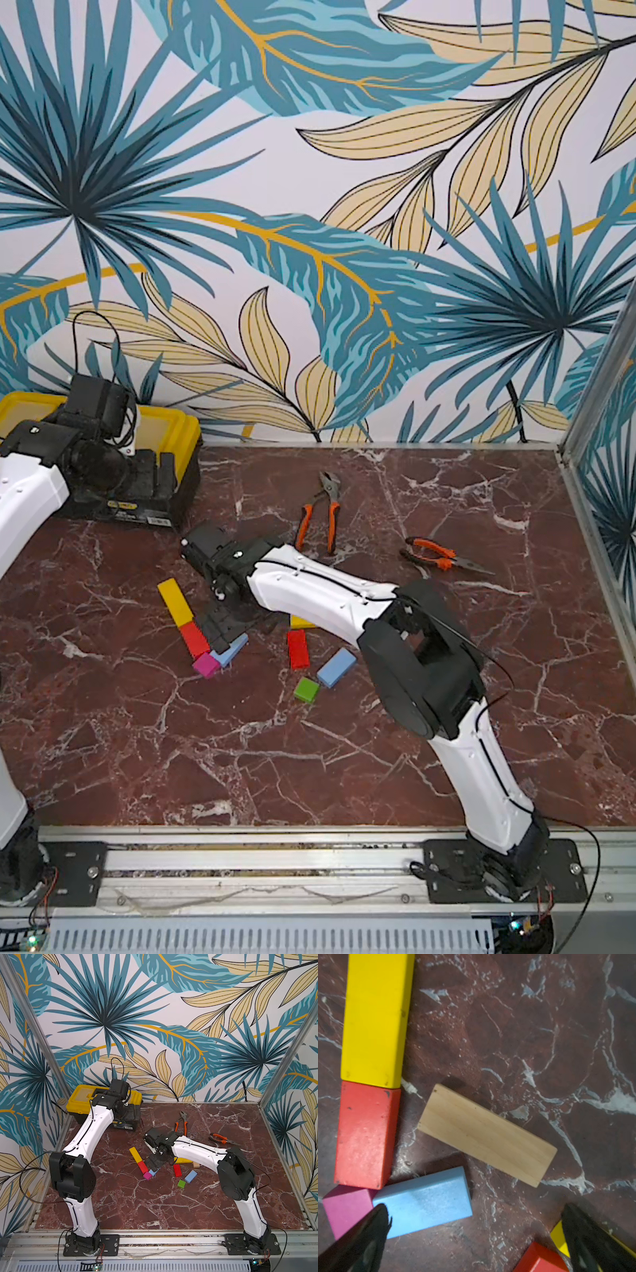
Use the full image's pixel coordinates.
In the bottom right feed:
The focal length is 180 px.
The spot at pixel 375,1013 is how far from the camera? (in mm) ~97 mm
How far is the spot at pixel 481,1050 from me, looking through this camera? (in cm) ~12.0 cm
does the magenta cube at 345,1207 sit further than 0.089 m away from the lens yes
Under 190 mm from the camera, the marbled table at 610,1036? yes
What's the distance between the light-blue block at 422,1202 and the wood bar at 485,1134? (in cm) ~5.9 cm
